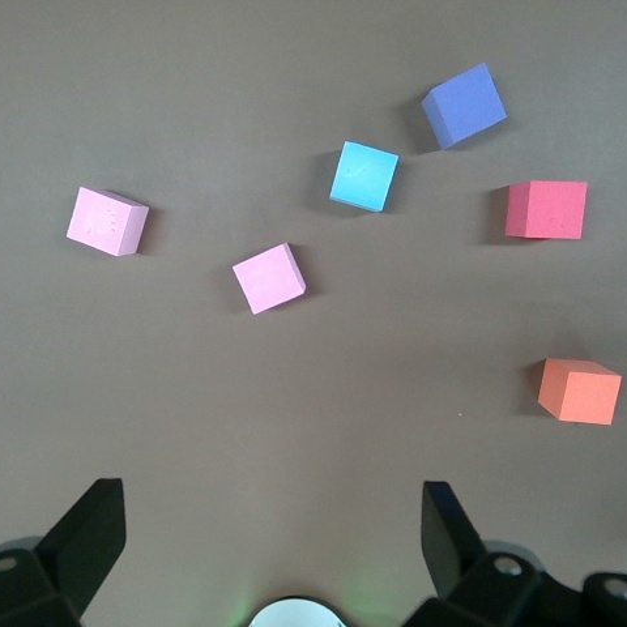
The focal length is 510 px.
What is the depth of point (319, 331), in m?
0.641
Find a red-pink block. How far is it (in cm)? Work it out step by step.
Location: (545, 209)
Opposite edges: (545, 238), (547, 181)
Apparent size = √((547 − 545)² + (238 − 181)²) = 57 px
Actual size ≈ 6.1 cm
Depth = focal length × actual size ÷ apparent size = 510 × 6.1 ÷ 57 = 54.6 cm
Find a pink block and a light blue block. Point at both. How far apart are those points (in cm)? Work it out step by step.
Pink block: pixel (107, 221), depth ≈ 56.9 cm
Light blue block: pixel (366, 169), depth ≈ 54.4 cm
Difference in the image plane ≈ 29.3 cm
Depth difference = 56.9 − 54.4 = 2.5 cm
Total distance = √(difference in the image plane² + depth difference²) = √(29.3² + 2.5²) = 29.4 cm
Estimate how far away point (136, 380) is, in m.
0.664
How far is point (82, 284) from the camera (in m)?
0.644
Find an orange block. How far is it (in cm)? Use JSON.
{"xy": [580, 391], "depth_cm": 57.4}
